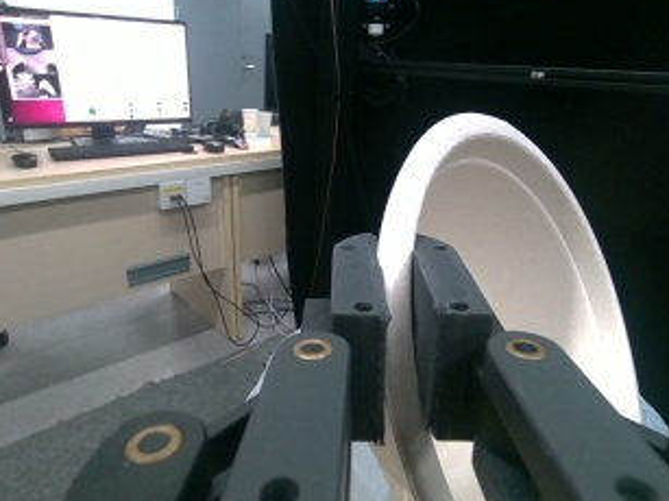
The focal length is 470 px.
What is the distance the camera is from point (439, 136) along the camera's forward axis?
0.160 metres

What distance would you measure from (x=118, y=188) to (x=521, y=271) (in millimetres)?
1389

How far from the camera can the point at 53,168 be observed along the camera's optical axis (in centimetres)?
133.8

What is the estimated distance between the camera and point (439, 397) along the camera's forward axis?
0.269ft

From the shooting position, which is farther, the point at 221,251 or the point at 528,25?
the point at 221,251

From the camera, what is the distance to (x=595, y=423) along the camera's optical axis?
0.056m

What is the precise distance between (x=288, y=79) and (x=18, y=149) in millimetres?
895

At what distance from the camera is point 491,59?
1.129 m

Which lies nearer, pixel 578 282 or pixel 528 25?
pixel 578 282

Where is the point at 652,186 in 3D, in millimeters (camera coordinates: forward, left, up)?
(945, -647, 131)

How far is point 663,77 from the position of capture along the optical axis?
0.867 m

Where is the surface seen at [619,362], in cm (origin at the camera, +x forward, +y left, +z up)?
(18.9, -11.6, -4.5)

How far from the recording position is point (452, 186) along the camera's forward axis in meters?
0.185

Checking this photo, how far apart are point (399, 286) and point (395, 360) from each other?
1.6 cm

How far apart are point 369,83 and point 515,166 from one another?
1.303 metres

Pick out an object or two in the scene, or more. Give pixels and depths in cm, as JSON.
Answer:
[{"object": "wooden desk", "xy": [42, 184], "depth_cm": 125.3}, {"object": "bowl", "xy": [519, 258], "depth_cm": 20.7}]

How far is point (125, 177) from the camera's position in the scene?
4.546 ft

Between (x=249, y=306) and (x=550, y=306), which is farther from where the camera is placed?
(x=249, y=306)
